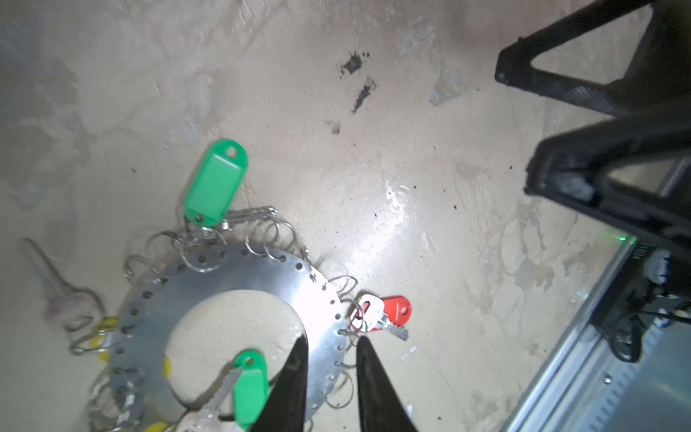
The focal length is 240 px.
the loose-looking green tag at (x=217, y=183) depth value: 13.9 cm
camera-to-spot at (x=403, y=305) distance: 18.5 cm
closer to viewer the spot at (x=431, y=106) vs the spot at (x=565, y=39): the spot at (x=565, y=39)
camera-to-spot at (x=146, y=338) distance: 14.2 cm
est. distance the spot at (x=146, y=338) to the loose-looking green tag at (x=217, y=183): 9.6 cm
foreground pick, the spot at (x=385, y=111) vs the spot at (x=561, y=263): the spot at (x=385, y=111)
